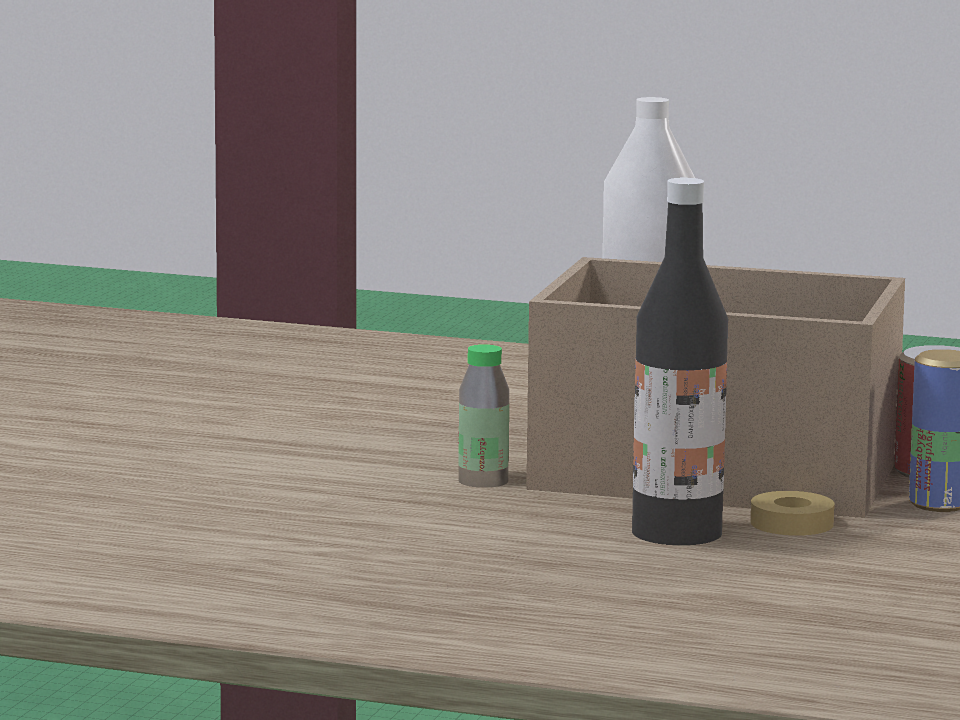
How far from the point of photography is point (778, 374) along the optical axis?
9.038 ft

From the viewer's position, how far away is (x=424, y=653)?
2.402 meters

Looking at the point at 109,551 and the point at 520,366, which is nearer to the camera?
the point at 109,551

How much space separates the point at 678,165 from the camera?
2.989m

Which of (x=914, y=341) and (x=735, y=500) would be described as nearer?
(x=735, y=500)

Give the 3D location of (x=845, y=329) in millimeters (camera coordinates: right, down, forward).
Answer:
(310, -26, 2730)

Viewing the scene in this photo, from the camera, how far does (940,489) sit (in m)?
2.775

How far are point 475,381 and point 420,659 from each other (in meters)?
0.486

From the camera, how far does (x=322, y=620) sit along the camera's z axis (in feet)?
8.122

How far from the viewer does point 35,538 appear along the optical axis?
2.679m

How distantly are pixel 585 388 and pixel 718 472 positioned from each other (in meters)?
0.176

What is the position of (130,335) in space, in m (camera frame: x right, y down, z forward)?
(-0.370, -0.026, 3.403)

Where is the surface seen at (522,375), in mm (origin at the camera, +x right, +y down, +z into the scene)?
(43, 16, 3249)

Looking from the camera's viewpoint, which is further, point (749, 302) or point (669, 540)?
point (749, 302)

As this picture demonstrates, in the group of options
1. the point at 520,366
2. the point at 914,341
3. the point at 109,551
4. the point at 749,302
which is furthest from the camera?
the point at 914,341

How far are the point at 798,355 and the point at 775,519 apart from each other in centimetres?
14.4

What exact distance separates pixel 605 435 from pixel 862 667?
0.489 metres

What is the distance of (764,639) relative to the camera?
244.2cm

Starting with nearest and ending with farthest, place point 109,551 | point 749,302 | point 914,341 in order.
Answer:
point 109,551, point 749,302, point 914,341

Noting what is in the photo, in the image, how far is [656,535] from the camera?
2.682 meters

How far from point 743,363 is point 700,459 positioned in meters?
0.132

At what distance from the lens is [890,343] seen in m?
2.844

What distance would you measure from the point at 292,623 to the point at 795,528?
1.571 feet
